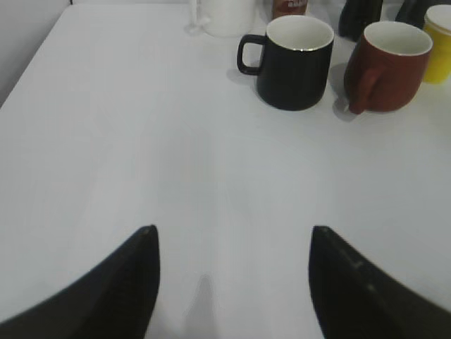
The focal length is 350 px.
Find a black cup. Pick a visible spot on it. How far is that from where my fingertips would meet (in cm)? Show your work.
Where the fingertips would meet: at (232, 249), depth: about 12.0 cm
Black cup: at (292, 61), depth: about 40.0 cm
Forward = object depth - fingertip depth = 40.0 - 12.0 = 28.0 cm
Right of the fingertips: about 7.5 cm
Down from the fingertips: about -14.2 cm
Straight-line distance = sqrt(forward^2 + right^2 + down^2) = sqrt(28.0^2 + 7.5^2 + (-14.2)^2) = 32.3 cm
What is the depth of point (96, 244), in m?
0.319
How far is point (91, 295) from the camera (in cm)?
7.6
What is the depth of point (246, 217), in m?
0.338
